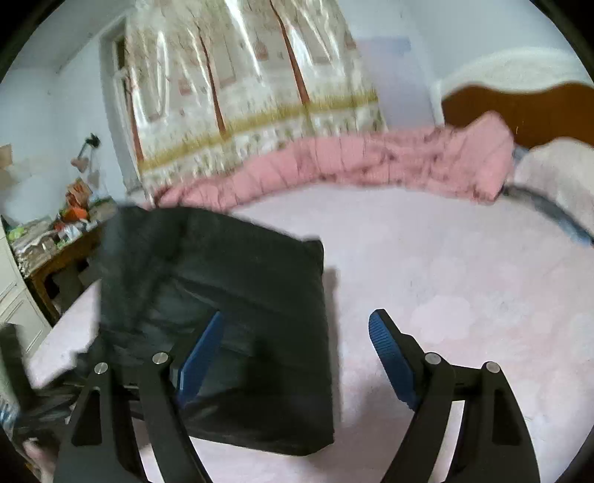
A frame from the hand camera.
crumpled pink quilt (x, y) ... (352, 163)
patterned curtain visible ... yes
the spot at (199, 105) to the spot at (261, 391) straight line ... 59 inches
the spot at (187, 125) depth from viewpoint ... 44 inches
